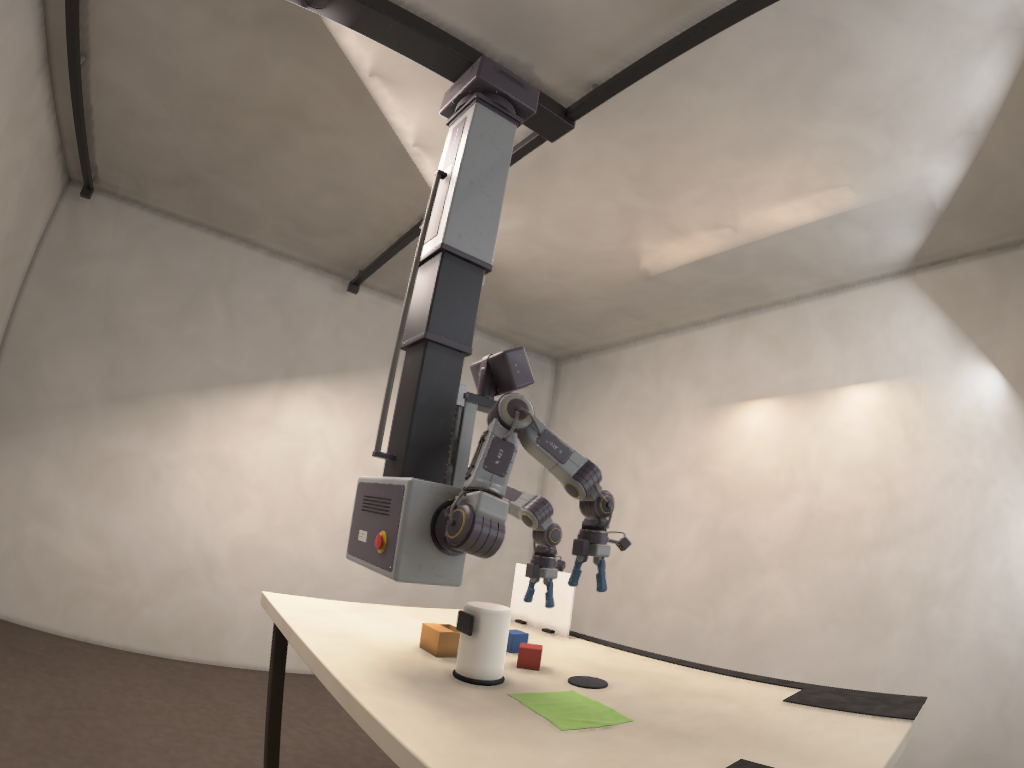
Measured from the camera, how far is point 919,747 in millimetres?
1381

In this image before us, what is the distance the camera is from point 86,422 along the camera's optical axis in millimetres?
2140

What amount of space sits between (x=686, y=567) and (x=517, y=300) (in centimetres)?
190.9

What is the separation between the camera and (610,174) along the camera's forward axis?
195.2 centimetres

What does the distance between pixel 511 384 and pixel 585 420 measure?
8.524 ft

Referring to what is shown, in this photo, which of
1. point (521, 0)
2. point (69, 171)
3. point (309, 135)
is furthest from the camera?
point (69, 171)

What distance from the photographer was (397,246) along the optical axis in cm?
258.8

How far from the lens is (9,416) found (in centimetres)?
184.9

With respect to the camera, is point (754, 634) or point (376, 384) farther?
point (376, 384)

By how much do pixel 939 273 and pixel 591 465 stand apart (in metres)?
2.25

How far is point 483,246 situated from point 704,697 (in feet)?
4.03

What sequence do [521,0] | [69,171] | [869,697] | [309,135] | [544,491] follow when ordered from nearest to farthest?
[869,697] < [521,0] < [309,135] < [69,171] < [544,491]

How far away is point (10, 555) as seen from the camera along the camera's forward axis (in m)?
1.73

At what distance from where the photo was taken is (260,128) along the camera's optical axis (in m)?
1.84

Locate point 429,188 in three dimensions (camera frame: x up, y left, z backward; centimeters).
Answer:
(87.4, 36.9, -220.2)

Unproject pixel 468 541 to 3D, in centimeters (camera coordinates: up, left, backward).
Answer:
(-28.6, 7.9, -91.7)

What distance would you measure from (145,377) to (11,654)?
166.1 cm

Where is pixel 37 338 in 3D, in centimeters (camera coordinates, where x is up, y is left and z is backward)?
(24.7, 257.4, -199.5)

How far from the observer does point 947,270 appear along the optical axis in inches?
74.88

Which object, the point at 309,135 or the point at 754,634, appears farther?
the point at 754,634

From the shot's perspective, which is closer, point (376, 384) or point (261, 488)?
point (261, 488)

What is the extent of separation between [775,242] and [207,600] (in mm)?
3492

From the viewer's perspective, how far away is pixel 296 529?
2805 millimetres
